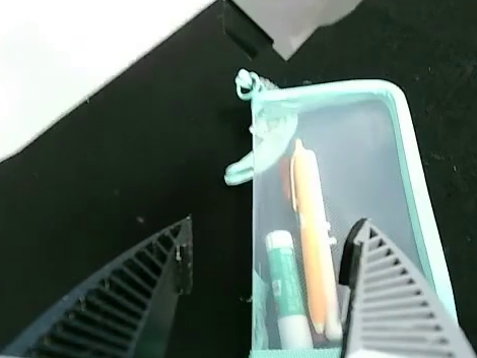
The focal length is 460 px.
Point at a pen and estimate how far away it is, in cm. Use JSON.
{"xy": [310, 227], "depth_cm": 31.5}
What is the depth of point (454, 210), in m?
0.300
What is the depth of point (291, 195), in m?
0.339
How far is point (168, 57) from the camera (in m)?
0.459
